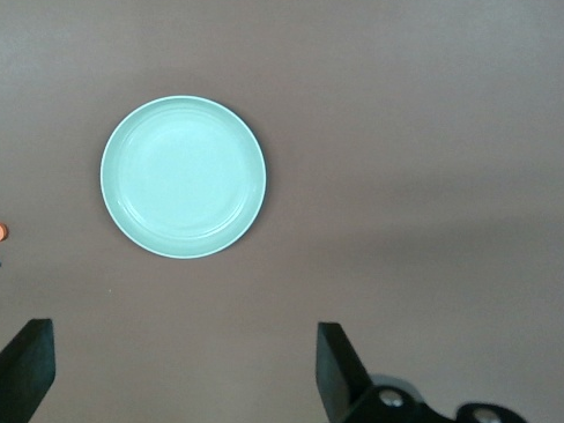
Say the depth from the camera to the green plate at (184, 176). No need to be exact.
56 centimetres
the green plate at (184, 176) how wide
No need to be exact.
20 centimetres
